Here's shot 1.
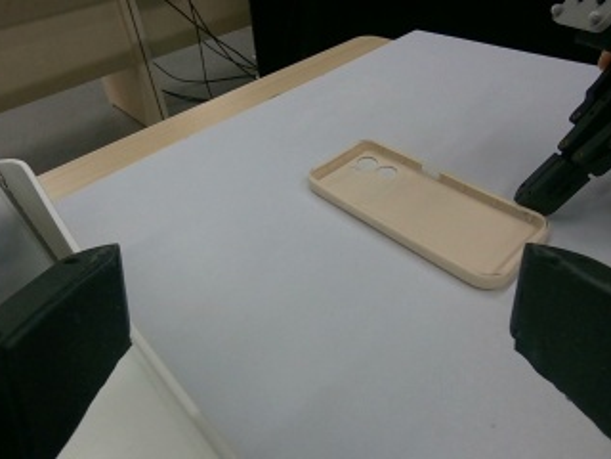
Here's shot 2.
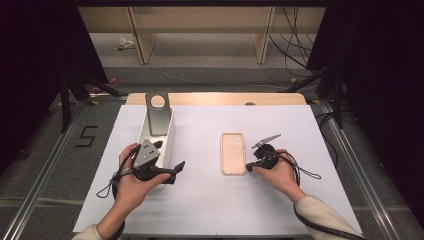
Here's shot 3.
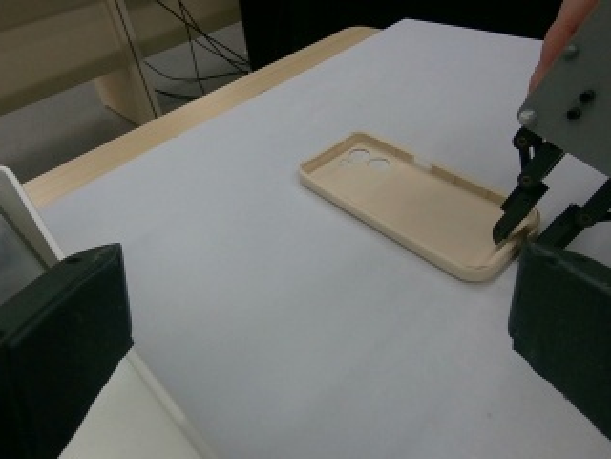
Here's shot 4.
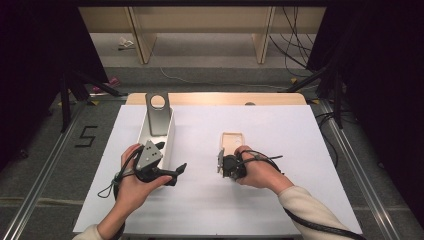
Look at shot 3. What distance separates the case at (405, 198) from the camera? approx. 1.1 feet
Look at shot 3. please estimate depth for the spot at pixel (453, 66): approx. 1.6 feet
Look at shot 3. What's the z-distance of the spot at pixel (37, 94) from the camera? approx. 4.6 feet
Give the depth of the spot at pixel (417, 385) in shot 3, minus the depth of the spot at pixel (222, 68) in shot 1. -6.4 feet
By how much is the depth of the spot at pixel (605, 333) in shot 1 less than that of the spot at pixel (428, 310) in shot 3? 0.6 feet
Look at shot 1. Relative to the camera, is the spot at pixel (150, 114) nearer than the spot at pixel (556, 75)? nope
